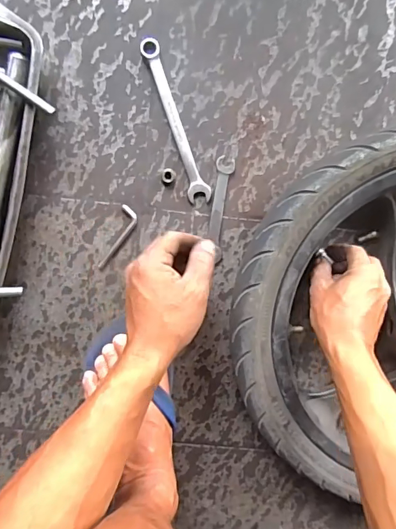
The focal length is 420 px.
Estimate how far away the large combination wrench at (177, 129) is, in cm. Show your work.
Edges: (153, 38), (207, 202)
Physical span across the view ≈ 19.7 cm
Span in pixels = √((207 - 153)² + (202 - 38)²) = 173 px
Depth = focal length × physical span / span in pixels = 420 × 19.7 / 173 = 47.8 cm
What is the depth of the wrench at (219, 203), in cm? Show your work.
Edges: (228, 159), (215, 264)
Physical span across the view ≈ 12.6 cm
Span in pixels = √((228 - 215)² + (264 - 159)²) = 106 px
Depth = focal length × physical span / span in pixels = 420 × 12.6 / 106 = 49.9 cm
